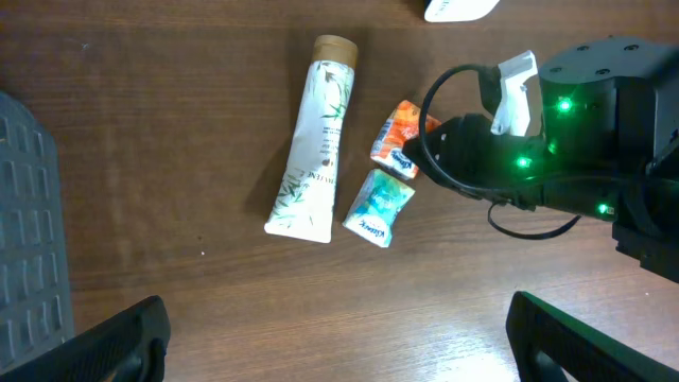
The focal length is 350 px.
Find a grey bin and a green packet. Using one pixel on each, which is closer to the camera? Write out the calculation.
Grey bin: at (36, 311), depth ≈ 26.3 cm
Green packet: at (385, 194), depth ≈ 36.6 cm
Compare the depths: 26.3 < 36.6
Closer to the camera: grey bin
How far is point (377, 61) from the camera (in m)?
0.410
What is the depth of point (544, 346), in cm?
7.7
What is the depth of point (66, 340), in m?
0.309
